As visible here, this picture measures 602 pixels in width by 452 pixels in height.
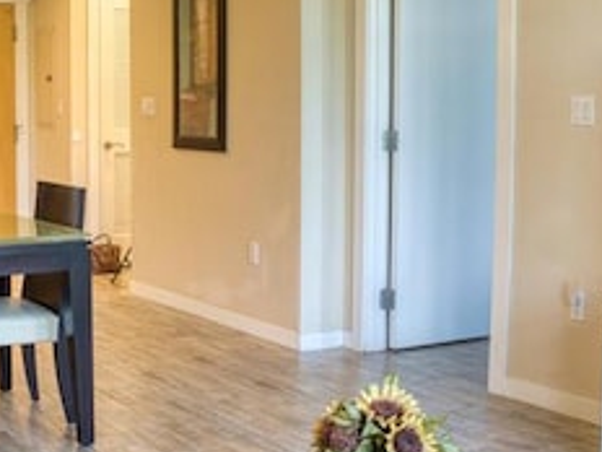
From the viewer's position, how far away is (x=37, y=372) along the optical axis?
16.0 feet

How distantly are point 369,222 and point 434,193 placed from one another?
14.8 inches

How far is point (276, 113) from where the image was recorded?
19.0 ft

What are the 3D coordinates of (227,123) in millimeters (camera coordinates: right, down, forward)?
(-407, -562, 6175)

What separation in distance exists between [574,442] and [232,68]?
2.74 m

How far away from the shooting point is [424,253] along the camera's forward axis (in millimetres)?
5841

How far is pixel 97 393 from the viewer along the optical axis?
4.82m

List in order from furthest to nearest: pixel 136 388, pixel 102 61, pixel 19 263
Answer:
1. pixel 102 61
2. pixel 136 388
3. pixel 19 263

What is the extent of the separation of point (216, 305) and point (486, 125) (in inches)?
69.4

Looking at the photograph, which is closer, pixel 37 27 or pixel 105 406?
pixel 105 406

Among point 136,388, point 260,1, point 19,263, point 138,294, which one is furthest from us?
point 138,294

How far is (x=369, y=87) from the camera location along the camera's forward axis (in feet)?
18.3

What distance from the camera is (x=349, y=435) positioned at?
2187 mm

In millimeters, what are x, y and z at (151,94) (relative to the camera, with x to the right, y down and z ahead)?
(-918, -809, 6880)

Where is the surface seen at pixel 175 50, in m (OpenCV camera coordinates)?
(-0.74, -1.03, 6.59)

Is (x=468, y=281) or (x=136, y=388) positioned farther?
(x=468, y=281)

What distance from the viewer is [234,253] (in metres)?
6.21

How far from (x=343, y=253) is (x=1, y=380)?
1918 millimetres

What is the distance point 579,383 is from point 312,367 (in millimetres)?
1259

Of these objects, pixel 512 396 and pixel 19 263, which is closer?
pixel 19 263

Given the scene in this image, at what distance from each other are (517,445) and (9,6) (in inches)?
238

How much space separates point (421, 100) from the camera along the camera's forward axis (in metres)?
5.71

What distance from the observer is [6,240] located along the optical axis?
12.8 ft
